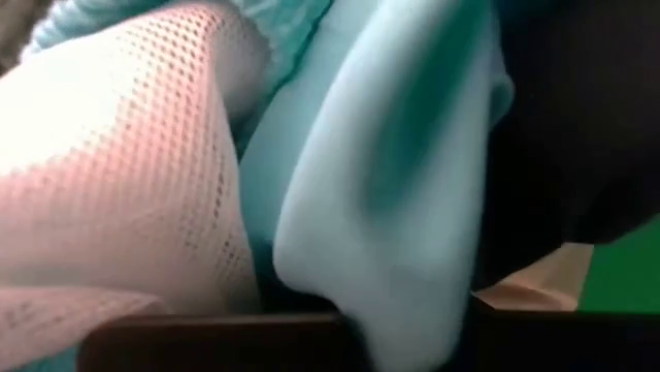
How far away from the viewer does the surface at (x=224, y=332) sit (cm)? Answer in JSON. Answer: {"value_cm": 3.5}
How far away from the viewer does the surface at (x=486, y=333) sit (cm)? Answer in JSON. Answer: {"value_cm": 4.2}
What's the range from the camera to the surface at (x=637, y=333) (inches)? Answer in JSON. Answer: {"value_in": 1.4}
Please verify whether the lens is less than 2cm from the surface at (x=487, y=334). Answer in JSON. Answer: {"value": false}
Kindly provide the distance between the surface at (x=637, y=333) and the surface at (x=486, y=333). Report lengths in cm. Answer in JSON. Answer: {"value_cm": 1.5}
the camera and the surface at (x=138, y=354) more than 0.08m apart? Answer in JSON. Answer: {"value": false}
